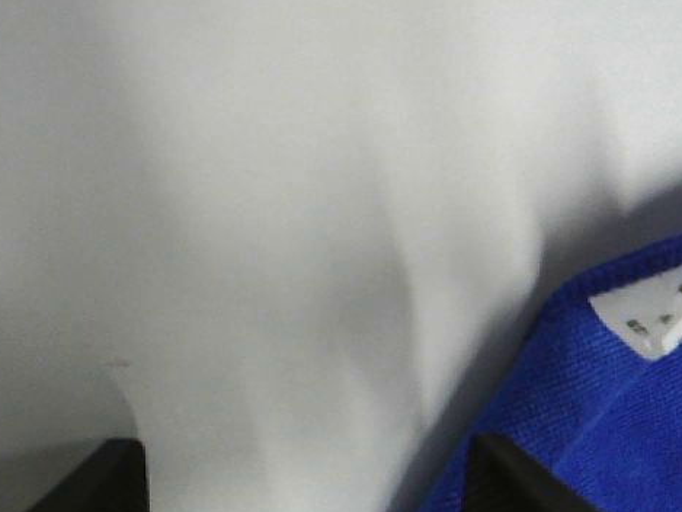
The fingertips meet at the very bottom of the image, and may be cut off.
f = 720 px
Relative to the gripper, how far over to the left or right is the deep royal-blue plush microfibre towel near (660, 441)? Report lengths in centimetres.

Right by 8.8cm

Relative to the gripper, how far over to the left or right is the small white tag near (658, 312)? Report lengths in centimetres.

Right by 6.4cm

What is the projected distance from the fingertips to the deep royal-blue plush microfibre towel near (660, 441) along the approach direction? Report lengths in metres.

0.050m

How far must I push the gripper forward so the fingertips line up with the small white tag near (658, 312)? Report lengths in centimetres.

1.8cm

